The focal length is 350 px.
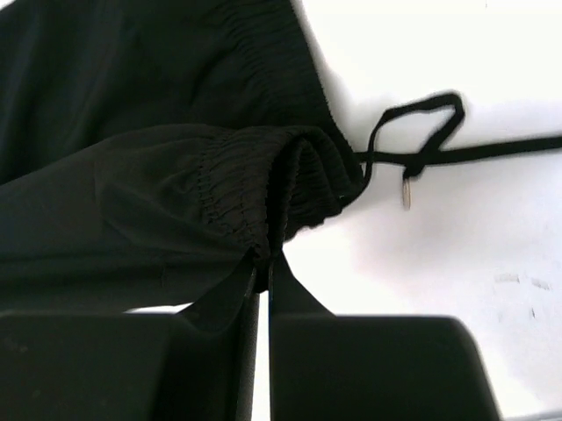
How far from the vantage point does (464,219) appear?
0.767 ft

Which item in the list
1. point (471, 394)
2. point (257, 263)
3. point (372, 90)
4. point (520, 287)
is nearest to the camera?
point (471, 394)

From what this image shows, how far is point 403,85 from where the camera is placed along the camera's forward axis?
20.8 centimetres

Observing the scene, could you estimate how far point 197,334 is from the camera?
0.041 m

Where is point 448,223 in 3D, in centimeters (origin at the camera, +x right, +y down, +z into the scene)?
(11.6, 0.5, 23.8)

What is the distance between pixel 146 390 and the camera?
0.029 metres

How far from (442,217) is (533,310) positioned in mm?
101

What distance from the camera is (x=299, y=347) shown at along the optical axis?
31mm

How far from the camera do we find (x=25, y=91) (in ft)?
0.780

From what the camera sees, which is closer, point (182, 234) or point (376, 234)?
point (182, 234)

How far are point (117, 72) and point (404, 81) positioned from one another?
18.3cm

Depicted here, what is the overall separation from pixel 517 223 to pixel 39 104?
13.44 inches

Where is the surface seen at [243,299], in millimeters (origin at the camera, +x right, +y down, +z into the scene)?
(-10, 22, 89)

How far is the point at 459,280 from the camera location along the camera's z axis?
0.835ft

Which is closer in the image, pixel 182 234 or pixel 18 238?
pixel 182 234

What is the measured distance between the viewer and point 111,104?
0.231 m

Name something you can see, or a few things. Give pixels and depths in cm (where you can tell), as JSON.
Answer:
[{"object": "drawstring", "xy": [492, 148], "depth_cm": 21.0}, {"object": "elastic waistband", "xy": [263, 167]}]
